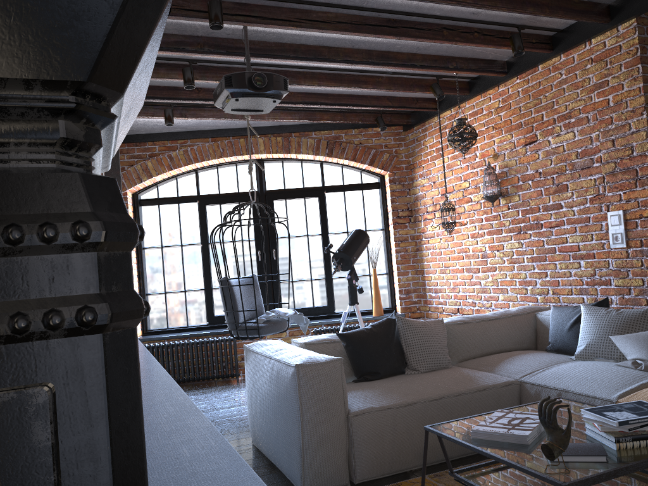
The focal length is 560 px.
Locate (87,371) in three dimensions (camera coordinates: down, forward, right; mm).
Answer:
(48, 219, -92)

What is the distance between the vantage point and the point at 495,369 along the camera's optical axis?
11.7ft

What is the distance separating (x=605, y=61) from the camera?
12.9ft

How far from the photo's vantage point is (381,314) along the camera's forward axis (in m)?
6.29

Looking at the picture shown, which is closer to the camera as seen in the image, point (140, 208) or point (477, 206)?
point (477, 206)

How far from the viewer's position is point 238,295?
4.74 metres

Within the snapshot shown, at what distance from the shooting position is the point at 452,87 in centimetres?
516

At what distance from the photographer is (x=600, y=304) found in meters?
3.62

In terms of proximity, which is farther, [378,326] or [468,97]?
[468,97]

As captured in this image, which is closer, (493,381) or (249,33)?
(493,381)

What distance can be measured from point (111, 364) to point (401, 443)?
2907 millimetres

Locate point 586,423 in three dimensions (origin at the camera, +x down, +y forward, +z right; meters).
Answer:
(0.66, 2.10, 0.98)

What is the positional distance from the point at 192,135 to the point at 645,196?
442cm

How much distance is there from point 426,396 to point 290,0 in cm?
243

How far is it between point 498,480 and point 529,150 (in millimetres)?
3108

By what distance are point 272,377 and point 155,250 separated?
41.2 m

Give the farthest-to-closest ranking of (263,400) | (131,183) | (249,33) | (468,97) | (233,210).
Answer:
(131,183) → (468,97) → (233,210) → (249,33) → (263,400)

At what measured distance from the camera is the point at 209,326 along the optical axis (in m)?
6.32

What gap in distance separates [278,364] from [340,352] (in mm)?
666

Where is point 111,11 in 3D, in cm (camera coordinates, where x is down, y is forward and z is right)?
(-9, 22, -8)

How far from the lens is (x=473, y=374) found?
3391 millimetres

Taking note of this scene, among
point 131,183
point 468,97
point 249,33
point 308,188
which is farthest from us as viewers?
point 308,188

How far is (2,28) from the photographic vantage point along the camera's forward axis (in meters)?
0.21
